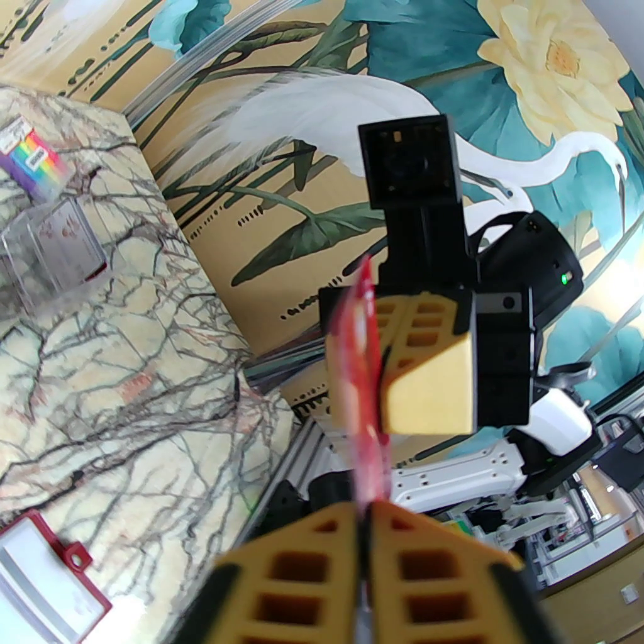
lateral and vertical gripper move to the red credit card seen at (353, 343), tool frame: 0.4cm to the right, 2.9cm up
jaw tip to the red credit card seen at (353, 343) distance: 3.9cm
